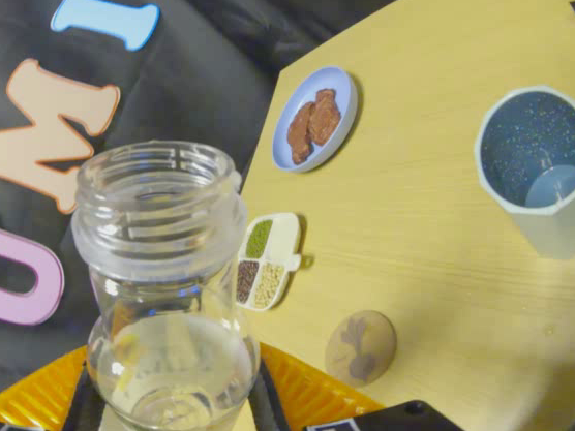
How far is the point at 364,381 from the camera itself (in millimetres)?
273

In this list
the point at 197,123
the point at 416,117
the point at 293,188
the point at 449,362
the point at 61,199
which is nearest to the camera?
the point at 449,362

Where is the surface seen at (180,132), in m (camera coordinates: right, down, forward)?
(-0.245, -0.228, 0.753)

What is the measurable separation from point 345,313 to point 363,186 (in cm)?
16.9

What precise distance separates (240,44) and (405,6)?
1.642 ft

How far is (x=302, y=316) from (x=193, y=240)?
1.109ft

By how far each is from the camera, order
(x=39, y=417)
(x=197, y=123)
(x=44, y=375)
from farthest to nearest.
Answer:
(x=197, y=123) → (x=44, y=375) → (x=39, y=417)

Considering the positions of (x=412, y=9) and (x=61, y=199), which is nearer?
(x=412, y=9)

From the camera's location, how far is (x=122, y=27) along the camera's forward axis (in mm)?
652

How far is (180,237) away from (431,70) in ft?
1.44

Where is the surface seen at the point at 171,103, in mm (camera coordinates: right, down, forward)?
(-263, -310, 735)

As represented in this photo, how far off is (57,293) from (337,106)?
0.75 metres

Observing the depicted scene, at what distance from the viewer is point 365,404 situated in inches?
3.75

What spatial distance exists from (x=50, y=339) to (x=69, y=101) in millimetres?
685

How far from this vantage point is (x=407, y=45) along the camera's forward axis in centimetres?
43.1

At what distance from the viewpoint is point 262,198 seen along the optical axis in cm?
57.6

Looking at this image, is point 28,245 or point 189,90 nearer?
point 28,245

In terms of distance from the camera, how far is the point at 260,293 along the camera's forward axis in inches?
17.70

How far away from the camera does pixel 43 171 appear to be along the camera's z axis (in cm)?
60.6

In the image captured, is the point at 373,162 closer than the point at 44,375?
No

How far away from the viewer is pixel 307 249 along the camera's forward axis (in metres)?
0.43

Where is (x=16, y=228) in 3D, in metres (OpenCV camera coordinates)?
(-0.604, 0.037, 0.586)

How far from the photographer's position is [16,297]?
0.59 metres
